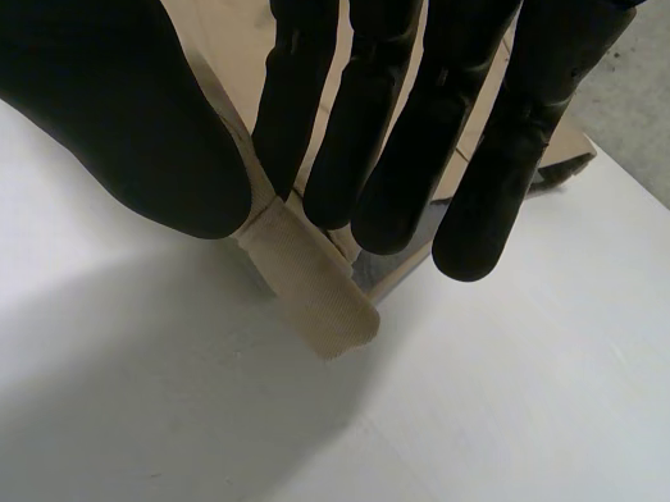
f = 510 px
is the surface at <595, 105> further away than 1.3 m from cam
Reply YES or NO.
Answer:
NO
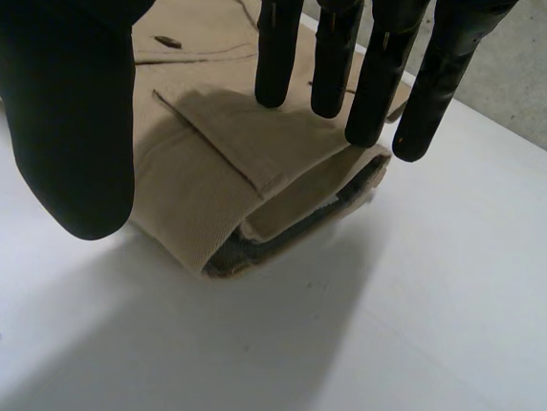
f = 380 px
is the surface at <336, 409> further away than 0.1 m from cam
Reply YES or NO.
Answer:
YES
